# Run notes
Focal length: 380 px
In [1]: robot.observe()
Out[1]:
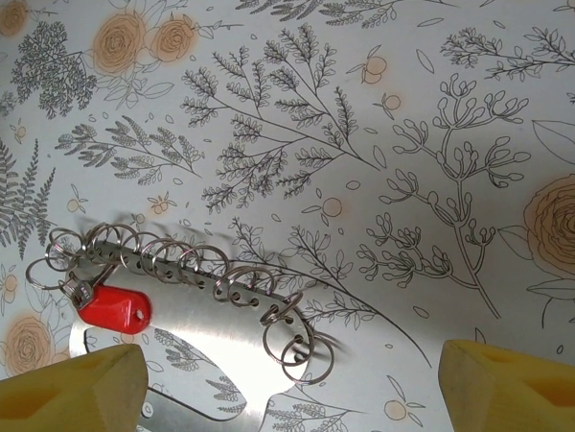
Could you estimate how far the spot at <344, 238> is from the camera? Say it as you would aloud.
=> seventeen centimetres
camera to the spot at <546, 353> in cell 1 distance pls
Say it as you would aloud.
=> fourteen centimetres
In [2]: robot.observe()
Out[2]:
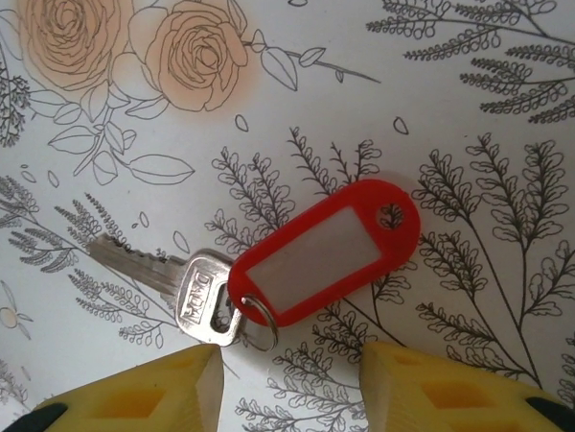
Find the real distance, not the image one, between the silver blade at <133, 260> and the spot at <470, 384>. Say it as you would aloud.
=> nine centimetres
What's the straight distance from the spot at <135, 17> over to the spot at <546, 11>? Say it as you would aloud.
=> nine centimetres
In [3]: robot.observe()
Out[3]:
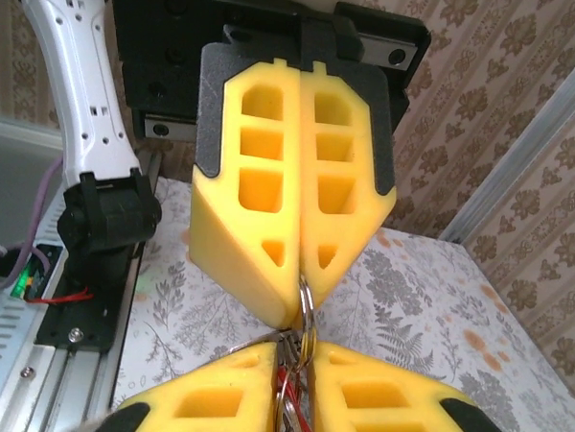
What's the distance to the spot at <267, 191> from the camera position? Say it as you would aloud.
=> nine centimetres
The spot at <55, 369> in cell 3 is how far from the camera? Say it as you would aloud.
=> thirty-six centimetres
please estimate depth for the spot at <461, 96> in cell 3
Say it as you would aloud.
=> seventy-three centimetres
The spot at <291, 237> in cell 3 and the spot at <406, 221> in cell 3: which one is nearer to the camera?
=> the spot at <291, 237> in cell 3
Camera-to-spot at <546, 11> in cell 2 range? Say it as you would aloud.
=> seven centimetres
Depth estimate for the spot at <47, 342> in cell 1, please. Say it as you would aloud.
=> twenty-two centimetres
